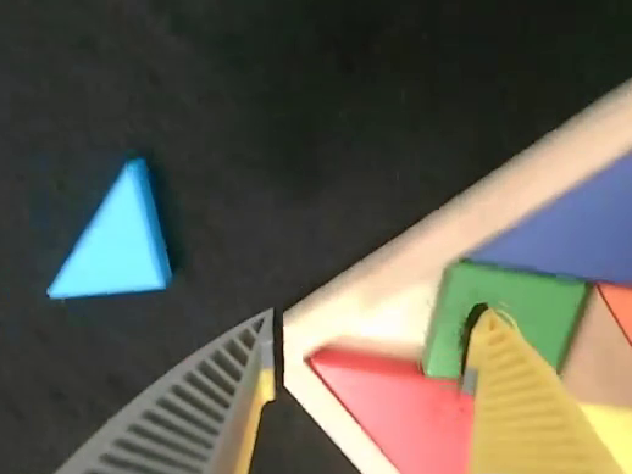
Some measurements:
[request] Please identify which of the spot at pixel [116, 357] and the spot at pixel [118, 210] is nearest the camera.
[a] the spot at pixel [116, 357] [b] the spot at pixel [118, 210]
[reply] [b] the spot at pixel [118, 210]
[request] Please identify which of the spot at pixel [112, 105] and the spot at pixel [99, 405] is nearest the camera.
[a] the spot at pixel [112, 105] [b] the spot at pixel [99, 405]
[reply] [a] the spot at pixel [112, 105]
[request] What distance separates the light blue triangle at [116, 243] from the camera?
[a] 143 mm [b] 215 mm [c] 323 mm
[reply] [a] 143 mm
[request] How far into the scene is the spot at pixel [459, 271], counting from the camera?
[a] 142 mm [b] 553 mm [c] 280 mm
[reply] [a] 142 mm
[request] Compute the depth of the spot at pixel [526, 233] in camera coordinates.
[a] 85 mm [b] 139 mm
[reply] [b] 139 mm
